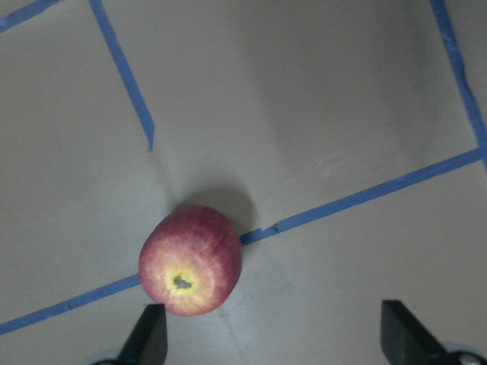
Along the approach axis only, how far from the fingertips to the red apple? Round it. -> 3 inches
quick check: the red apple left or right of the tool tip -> left
